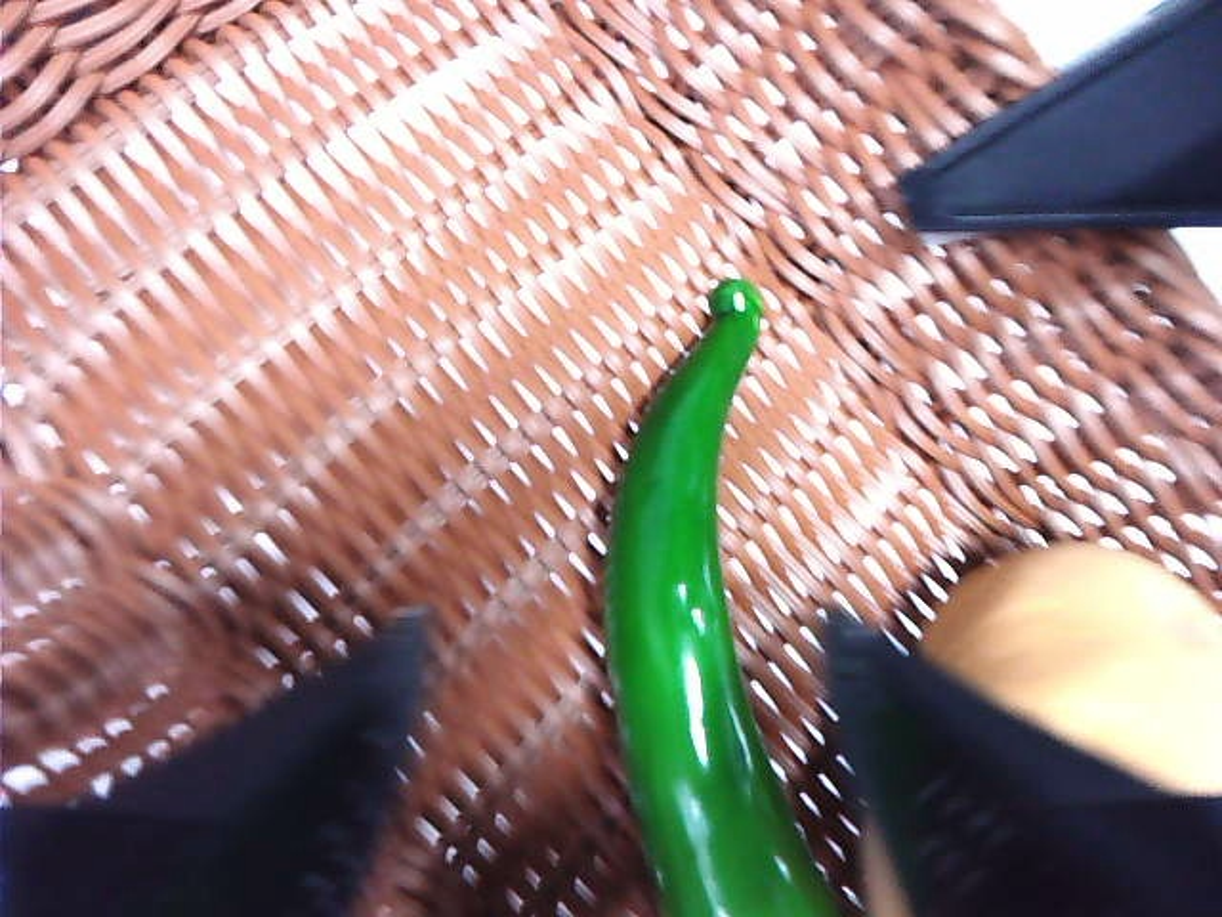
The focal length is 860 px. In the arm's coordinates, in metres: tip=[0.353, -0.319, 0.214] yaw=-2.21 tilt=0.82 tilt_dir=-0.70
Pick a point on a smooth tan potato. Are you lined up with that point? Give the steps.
Smooth tan potato: at (1079, 639)
Where the gripper would land if it went straight down: (625, 635)
Offset right in the picture ≈ 0.063 m
Offset up in the picture ≈ -0.004 m
Picture right, in the arm's axes = (cos(yaw), sin(yaw)) = (cos(-2.21), sin(-2.21)) = (-0.597, -0.803)
Picture up, in the arm's axes = (-sin(yaw), cos(yaw)) = (0.803, -0.597)
Move = offset right · picture right + offset up · picture up = 0.063 · (-0.597, -0.803) + (-0.004) · (0.803, -0.597) = (-0.041, -0.048) m
New position = tip + move = (0.353, -0.319) + (-0.041, -0.048) = (0.312, -0.367) m
Distance to move = √((-0.041)² + (-0.048)²) = 0.063 m
Lined up (within 0.02 m)? 0.063 ≥ 0.02, so no
